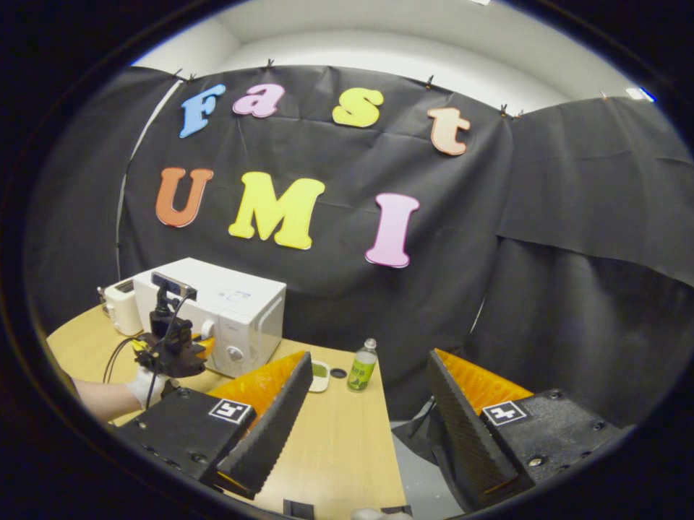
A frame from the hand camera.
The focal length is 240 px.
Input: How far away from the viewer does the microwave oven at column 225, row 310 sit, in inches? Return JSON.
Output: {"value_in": 19.3}
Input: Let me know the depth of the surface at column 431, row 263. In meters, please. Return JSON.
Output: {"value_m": 0.864}
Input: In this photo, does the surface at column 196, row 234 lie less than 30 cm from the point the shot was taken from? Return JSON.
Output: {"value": false}
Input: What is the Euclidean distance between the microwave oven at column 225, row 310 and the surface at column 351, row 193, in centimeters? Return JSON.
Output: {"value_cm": 63.8}
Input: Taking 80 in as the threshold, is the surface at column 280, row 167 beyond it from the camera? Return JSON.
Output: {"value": false}
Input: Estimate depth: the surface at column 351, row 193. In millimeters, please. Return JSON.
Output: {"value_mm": 853}
